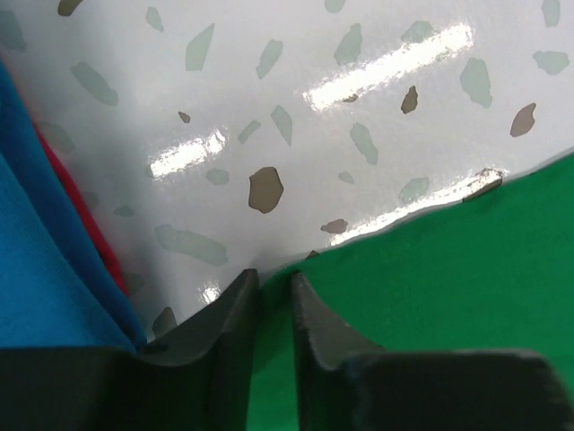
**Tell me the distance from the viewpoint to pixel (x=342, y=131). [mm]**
138 mm

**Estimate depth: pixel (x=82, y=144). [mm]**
135 mm

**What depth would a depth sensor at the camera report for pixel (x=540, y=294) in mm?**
159 mm

